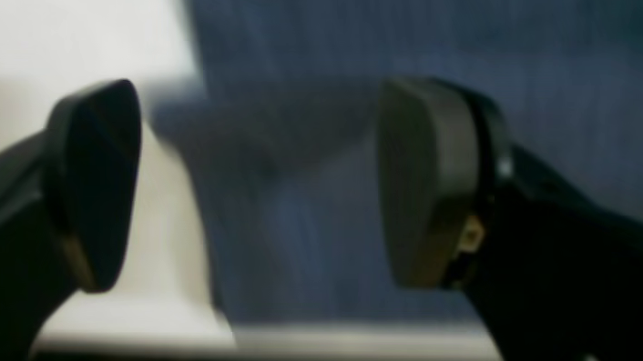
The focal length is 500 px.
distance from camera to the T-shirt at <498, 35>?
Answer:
about 0.14 m
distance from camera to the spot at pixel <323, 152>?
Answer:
about 0.16 m
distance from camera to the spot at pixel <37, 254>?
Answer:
about 0.08 m
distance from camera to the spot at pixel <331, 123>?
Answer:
about 0.16 m
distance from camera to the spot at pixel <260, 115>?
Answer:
about 0.16 m
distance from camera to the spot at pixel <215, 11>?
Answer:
about 0.15 m
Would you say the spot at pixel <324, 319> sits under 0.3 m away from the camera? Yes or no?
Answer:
yes
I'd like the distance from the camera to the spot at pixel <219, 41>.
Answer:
about 0.15 m
